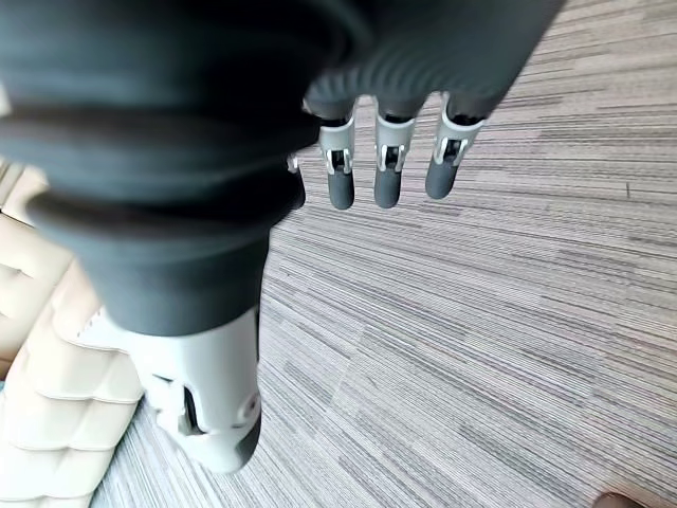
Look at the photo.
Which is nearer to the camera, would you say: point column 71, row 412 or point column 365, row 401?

point column 365, row 401

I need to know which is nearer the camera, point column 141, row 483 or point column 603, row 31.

point column 603, row 31

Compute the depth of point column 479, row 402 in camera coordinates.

approximately 607 millimetres

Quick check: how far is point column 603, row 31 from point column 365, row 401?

approximately 916 millimetres

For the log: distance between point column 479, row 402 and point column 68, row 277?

approximately 1609 millimetres

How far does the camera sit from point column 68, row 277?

approximately 1436 millimetres

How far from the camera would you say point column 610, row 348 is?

approximately 511 millimetres

